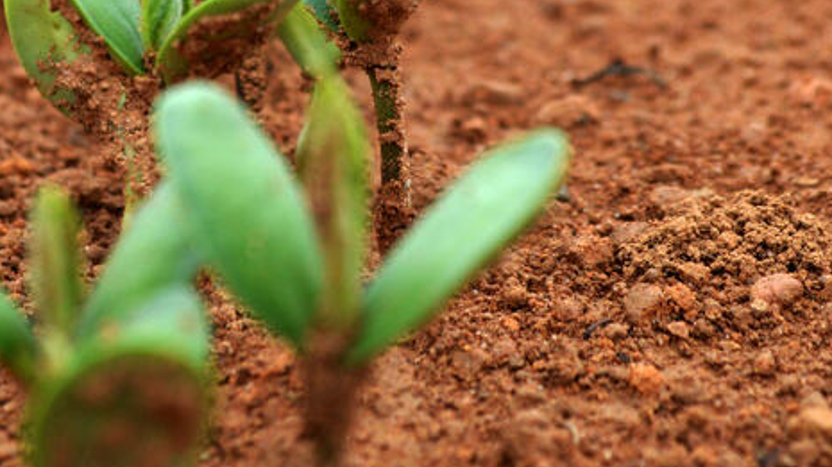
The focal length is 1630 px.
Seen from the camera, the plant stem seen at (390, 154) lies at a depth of 20.8 cm.
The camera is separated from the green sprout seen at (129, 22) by 19.3 cm.
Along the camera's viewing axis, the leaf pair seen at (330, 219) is 14.6 cm out.
